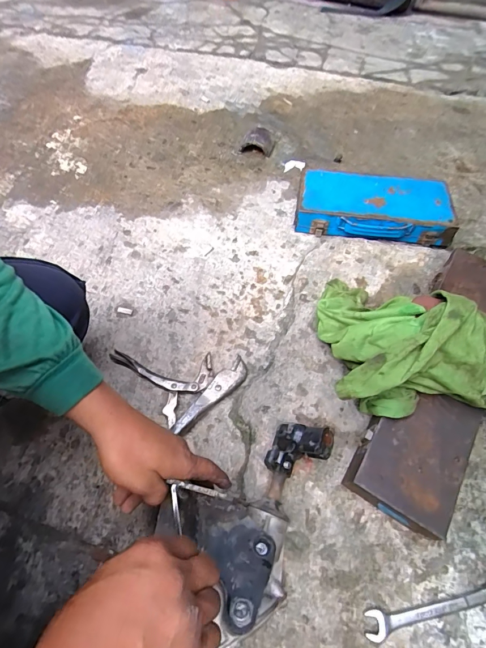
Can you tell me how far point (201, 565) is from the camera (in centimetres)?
27.6

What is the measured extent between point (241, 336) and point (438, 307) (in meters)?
0.304

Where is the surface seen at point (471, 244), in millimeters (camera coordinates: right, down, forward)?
(486, -169, 764)

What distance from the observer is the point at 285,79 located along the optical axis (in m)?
1.141

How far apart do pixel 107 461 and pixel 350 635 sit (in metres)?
0.323

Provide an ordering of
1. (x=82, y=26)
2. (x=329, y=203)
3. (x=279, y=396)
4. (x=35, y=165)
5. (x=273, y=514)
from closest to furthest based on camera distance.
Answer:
1. (x=273, y=514)
2. (x=279, y=396)
3. (x=329, y=203)
4. (x=35, y=165)
5. (x=82, y=26)

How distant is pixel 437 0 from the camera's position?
1569 mm

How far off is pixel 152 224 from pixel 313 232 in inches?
13.37

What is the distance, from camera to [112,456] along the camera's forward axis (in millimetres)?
329

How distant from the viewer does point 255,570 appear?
33.8 centimetres

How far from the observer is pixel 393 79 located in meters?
1.163

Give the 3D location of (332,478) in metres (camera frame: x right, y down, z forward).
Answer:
(0.114, 0.198, 0.461)

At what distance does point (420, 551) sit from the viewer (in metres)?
0.428

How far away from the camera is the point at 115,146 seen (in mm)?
911

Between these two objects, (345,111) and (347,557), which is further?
(345,111)

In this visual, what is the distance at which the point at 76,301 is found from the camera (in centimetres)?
45.4

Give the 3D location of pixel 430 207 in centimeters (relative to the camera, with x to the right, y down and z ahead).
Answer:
(38.4, -23.8, 73.6)

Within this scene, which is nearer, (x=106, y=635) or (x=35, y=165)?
(x=106, y=635)

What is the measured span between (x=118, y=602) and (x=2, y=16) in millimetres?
1968

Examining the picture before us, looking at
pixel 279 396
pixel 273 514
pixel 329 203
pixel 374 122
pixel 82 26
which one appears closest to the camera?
pixel 273 514

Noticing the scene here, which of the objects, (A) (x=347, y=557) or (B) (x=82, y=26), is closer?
(A) (x=347, y=557)

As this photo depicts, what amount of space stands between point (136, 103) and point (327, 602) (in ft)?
3.976

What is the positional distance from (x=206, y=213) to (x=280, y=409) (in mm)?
475
